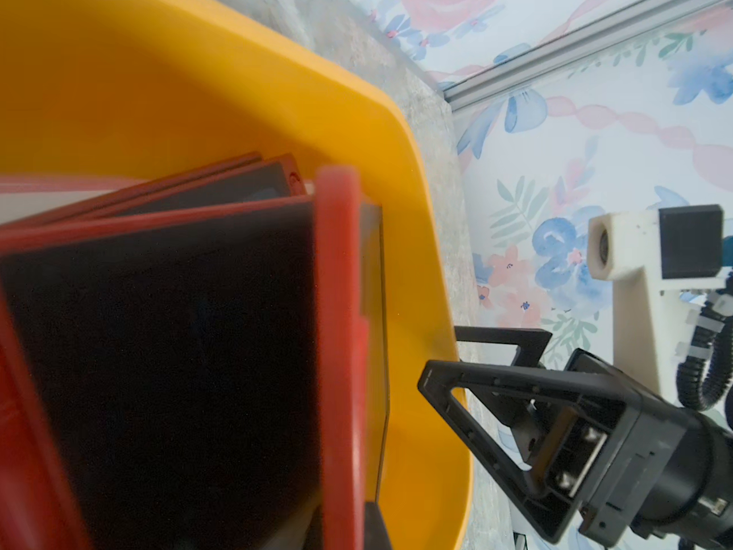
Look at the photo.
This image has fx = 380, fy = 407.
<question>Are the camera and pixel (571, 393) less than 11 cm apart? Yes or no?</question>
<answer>No</answer>
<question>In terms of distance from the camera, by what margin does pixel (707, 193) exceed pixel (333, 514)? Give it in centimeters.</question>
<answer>48.7 cm</answer>
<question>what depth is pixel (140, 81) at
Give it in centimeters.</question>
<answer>11.3 cm</answer>
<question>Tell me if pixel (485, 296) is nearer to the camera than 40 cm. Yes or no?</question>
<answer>No</answer>
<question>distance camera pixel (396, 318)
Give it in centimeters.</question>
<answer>26.3 cm</answer>
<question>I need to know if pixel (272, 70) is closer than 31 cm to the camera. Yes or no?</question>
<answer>Yes</answer>
